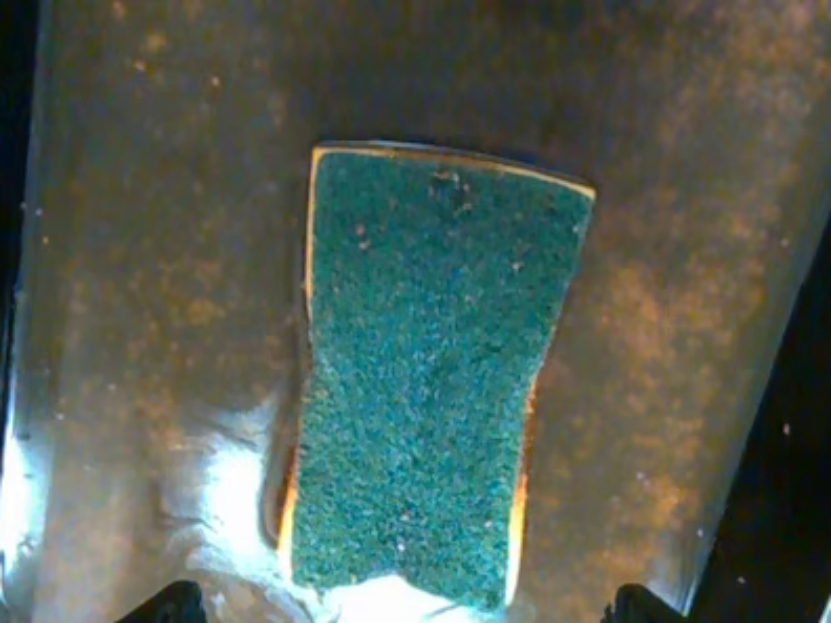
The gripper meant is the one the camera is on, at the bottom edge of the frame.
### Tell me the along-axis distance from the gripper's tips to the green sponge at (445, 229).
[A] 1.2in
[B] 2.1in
[B] 2.1in

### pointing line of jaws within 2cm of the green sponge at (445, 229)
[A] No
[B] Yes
[A] No

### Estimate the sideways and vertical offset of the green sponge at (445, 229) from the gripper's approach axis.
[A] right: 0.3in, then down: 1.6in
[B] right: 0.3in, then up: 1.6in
[B] right: 0.3in, then up: 1.6in

